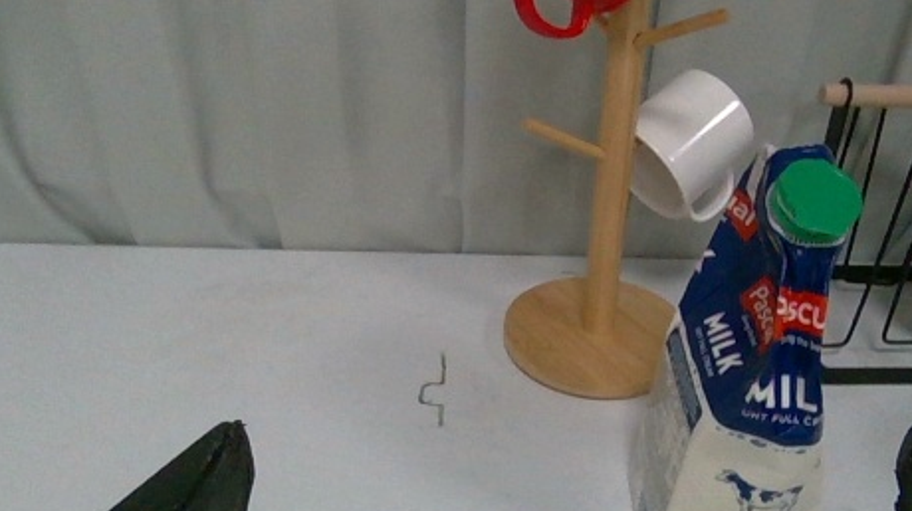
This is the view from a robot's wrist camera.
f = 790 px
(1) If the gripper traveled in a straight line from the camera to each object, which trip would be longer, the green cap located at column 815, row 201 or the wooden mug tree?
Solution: the wooden mug tree
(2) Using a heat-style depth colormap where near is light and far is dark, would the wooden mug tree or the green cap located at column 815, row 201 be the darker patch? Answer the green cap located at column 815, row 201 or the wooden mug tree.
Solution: the wooden mug tree
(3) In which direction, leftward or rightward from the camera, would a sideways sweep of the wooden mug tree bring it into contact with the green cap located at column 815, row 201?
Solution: rightward
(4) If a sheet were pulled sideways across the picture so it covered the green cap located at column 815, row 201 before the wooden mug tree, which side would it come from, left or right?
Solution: right
